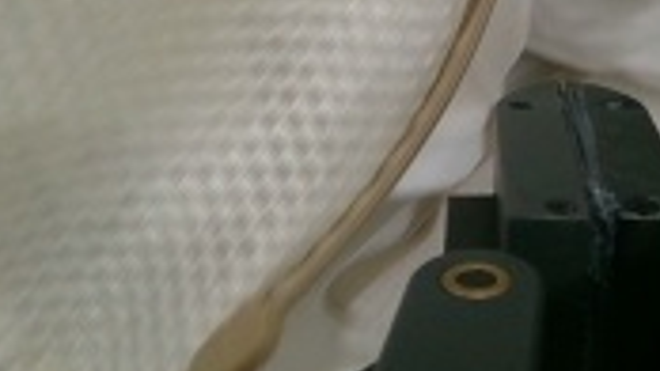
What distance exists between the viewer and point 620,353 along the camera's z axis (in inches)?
3.17

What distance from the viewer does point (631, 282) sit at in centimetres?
7.8

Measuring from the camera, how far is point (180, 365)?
158 millimetres

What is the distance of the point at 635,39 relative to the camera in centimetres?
23.3

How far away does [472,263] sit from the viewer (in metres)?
0.08

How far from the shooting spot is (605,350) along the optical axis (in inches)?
3.17

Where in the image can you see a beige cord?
[419, 130]
